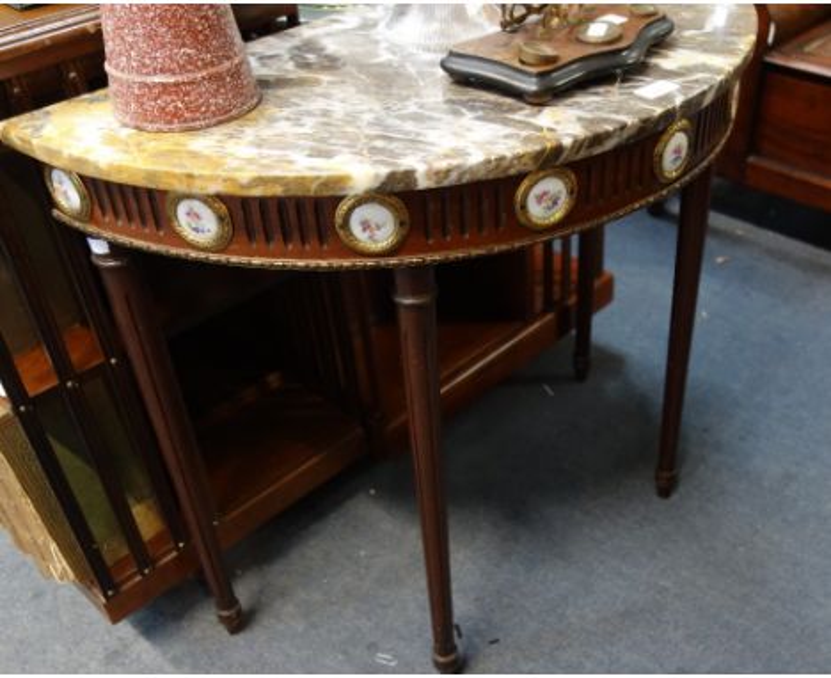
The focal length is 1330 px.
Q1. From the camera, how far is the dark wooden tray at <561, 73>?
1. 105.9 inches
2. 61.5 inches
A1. 2

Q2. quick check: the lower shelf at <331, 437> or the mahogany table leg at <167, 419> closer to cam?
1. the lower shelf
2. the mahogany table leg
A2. 2

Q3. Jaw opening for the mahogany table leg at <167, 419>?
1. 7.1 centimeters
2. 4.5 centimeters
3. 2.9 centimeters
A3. 2

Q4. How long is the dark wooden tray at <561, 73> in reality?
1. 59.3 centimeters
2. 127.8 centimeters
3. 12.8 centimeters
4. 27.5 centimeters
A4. 4

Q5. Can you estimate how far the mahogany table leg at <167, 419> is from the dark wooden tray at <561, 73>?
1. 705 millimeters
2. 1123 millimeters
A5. 1

